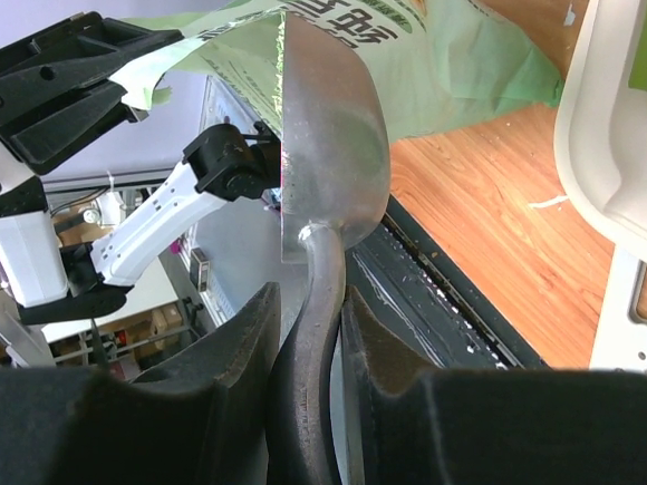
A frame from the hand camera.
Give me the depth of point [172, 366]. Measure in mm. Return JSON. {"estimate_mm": 79}
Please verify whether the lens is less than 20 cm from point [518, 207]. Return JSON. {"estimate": false}
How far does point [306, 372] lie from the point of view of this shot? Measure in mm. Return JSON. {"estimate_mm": 103}
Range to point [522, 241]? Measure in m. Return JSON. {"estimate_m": 0.37}
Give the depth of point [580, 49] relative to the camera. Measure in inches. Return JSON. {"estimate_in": 9}
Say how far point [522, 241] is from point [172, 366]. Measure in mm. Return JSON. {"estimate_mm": 358}
